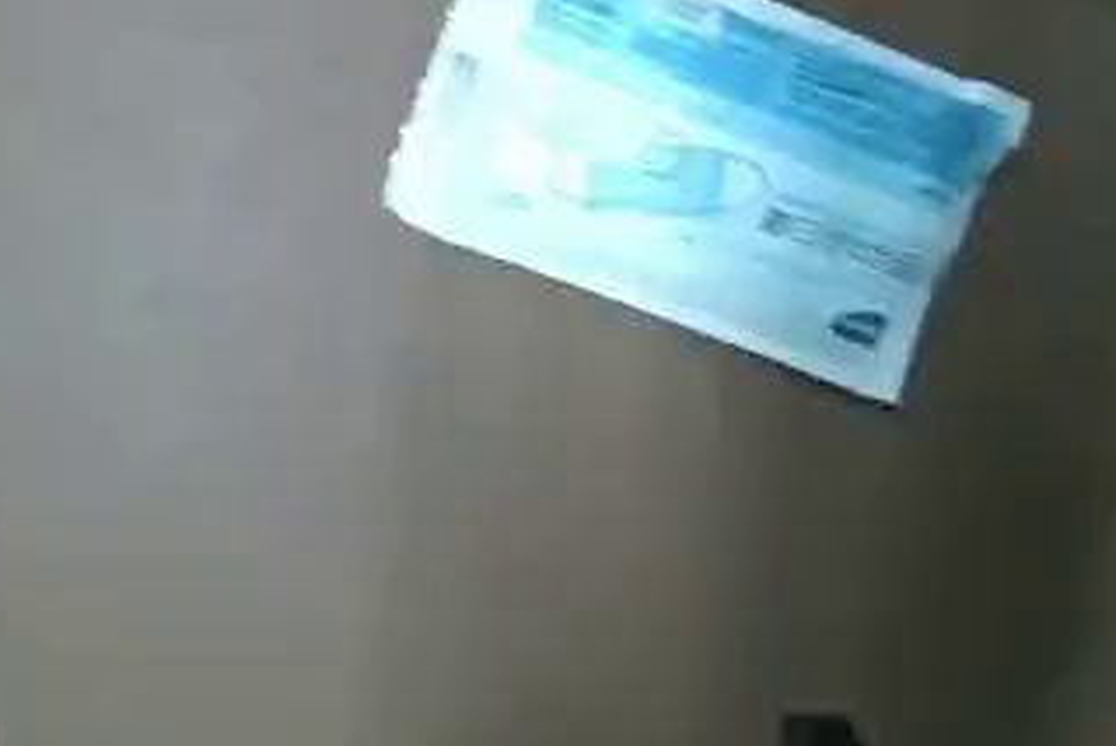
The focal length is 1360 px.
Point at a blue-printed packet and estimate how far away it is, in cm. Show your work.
Location: (638, 131)
Endpoints: (438, 50), (951, 257)
Apparent span = sqrt((951 - 438)^2 + (257 - 50)^2) = 553 px
True span ≈ 23.9 cm
Depth = focal length * true span / apparent span = 1360 * 23.9 / 553 = 58.8 cm
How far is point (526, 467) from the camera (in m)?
0.631
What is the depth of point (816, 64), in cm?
56.2
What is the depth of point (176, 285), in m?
0.612
